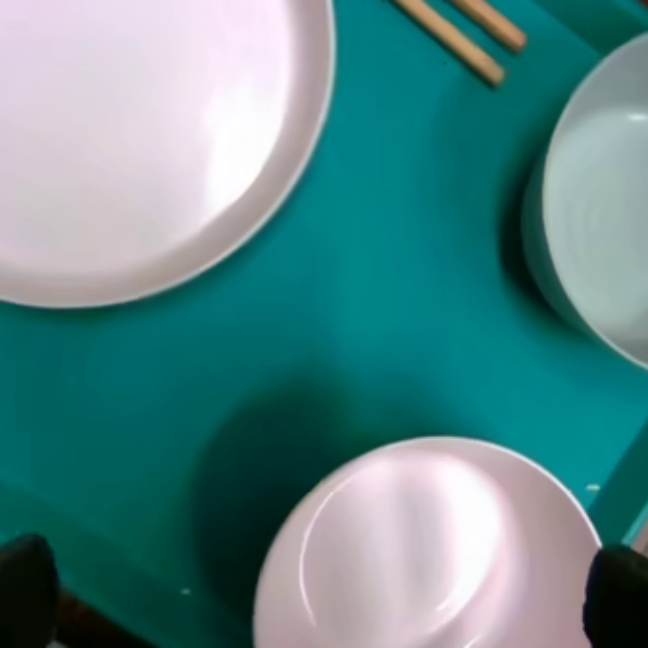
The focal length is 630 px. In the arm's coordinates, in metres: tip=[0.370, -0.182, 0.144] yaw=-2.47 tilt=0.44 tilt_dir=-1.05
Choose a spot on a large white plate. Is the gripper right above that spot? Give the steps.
Large white plate: at (60, 143)
Where the gripper would land: (295, 424)
Offset right in the picture ≈ -0.088 m
Offset up in the picture ≈ 0.106 m
Picture right, in the arm's axes = (cos(yaw), sin(yaw)) = (cos(-2.47), sin(-2.47)) = (-0.783, -0.622)
Picture up, in the arm's axes = (-sin(yaw), cos(yaw)) = (0.622, -0.783)
Move = offset right · picture right + offset up · picture up = -0.088 · (-0.783, -0.622) + 0.106 · (0.622, -0.783) = (0.135, -0.028) m
Target = tip + move = (0.370, -0.182) + (0.135, -0.028) = (0.505, -0.210) m
Distance to move = √(0.135² + (-0.028)²) = 0.138 m
Lined up (within 0.02 m)? 0.138 ≥ 0.02, so no
